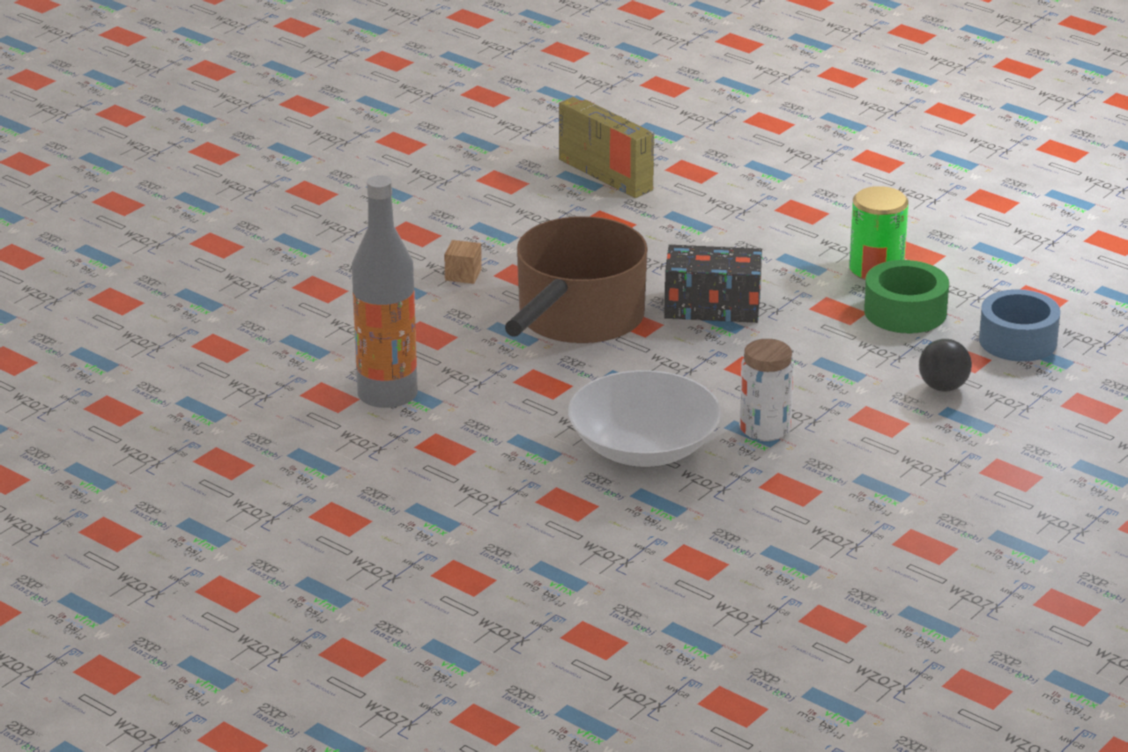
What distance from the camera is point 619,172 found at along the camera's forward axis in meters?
4.26

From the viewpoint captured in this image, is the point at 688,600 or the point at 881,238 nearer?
the point at 688,600

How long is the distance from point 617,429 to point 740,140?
79.6 centimetres

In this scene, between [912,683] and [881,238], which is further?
[881,238]

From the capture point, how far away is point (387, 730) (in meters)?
3.26

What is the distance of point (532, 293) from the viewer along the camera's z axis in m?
3.92

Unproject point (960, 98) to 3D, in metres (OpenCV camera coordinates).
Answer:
(0.588, -0.413, 4.516)

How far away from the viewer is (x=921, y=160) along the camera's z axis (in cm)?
434.9

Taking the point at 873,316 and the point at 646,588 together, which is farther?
the point at 873,316

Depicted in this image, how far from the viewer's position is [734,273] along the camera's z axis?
3934 mm

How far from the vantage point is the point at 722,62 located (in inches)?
181.78

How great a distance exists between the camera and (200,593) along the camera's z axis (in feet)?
11.37

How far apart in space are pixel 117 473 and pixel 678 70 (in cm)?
129.9

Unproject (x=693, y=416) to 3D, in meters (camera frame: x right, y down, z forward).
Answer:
(0.159, 0.050, 3.741)

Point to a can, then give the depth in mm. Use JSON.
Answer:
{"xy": [877, 228], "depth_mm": 4010}

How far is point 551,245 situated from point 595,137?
301 millimetres

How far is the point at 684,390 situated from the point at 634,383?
63 mm

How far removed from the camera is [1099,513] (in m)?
3.60
